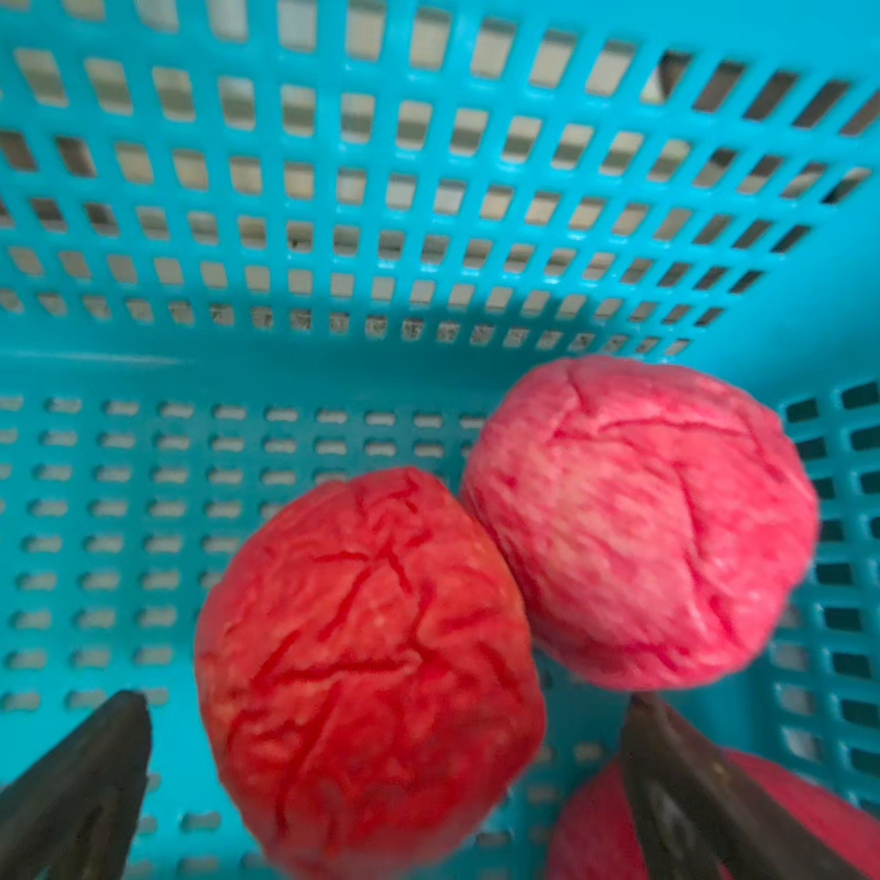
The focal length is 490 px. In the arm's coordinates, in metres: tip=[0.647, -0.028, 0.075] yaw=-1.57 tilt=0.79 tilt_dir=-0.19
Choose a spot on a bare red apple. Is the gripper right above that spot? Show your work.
Bare red apple: pixel (370, 669)
Where the gripper would land: (386, 714)
Offset right in the image: about -0.006 m
Offset up in the image: about 0.010 m
Image right, in the arm's axes = (cos(yaw), sin(yaw)) = (cos(-1.57), sin(-1.57)) = (0.001, -1.000)
Image up, in the arm's axes = (-sin(yaw), cos(yaw)) = (1.000, 0.001)
Move = offset right * image right + offset up * image up = -0.006 * (0.001, -1.000) + 0.010 * (1.000, 0.001) = (0.010, 0.006) m
Target = tip + move = (0.647, -0.028) + (0.010, 0.006) = (0.657, -0.022) m
Length of the move = sqrt(0.010^2 + 0.006^2) = 0.012 m
Lined up (within 0.02 m)? 0.012 < 0.02, so yes
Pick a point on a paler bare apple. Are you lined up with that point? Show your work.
Paler bare apple: pixel (636, 525)
Where the gripper would land: (386, 714)
Offset right in the image: about 0.042 m
Offset up in the image: about 0.032 m
Image right, in the arm's axes = (cos(yaw), sin(yaw)) = (cos(-1.57), sin(-1.57)) = (0.001, -1.000)
Image up, in the arm's axes = (-sin(yaw), cos(yaw)) = (1.000, 0.001)
Move = offset right * image right + offset up * image up = 0.042 * (0.001, -1.000) + 0.032 * (1.000, 0.001) = (0.032, -0.042) m
Target = tip + move = (0.647, -0.028) + (0.032, -0.042) = (0.679, -0.070) m
Length of the move = sqrt(0.032^2 + (-0.042)^2) = 0.053 m
Lined up (within 0.02 m)? 0.053 >= 0.02, so no
